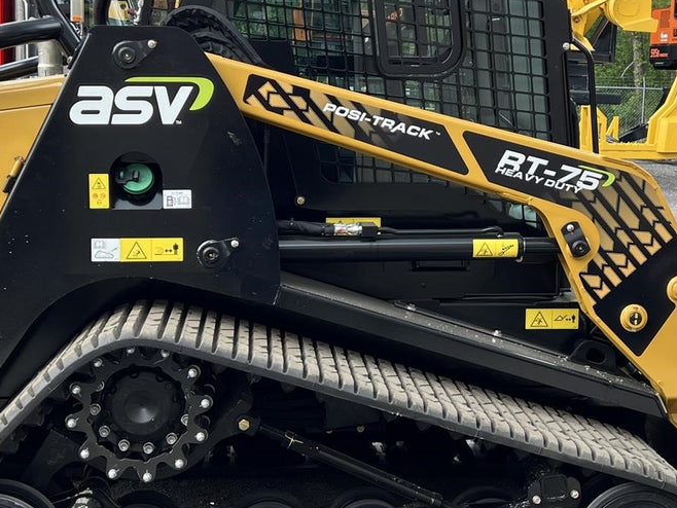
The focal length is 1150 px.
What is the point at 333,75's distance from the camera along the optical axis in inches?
152

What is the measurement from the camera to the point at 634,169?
3.72 metres

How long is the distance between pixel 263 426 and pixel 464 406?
2.08ft

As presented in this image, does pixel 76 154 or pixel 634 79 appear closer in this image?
pixel 76 154

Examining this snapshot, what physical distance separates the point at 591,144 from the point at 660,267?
33.2 inches

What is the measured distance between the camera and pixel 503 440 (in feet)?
11.2

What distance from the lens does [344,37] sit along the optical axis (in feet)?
12.6

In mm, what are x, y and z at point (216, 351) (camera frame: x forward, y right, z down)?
(3320, -348, 277)

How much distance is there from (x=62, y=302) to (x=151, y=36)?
0.88 m

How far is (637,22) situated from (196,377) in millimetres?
4723

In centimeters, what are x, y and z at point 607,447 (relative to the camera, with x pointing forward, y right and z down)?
(357, 84, 60)

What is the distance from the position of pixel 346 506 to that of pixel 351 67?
4.75ft

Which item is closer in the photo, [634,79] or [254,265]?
[254,265]

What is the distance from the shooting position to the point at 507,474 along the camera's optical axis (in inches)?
153

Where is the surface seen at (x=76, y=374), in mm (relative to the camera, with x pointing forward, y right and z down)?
(3381, -759, 349)

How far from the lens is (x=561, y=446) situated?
136 inches

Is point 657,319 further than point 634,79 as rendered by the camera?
No

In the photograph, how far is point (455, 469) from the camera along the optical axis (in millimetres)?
4045

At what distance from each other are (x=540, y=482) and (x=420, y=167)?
41.3 inches

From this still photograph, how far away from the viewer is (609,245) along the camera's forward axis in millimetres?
3683

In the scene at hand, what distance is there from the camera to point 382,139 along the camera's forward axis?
3.52 metres
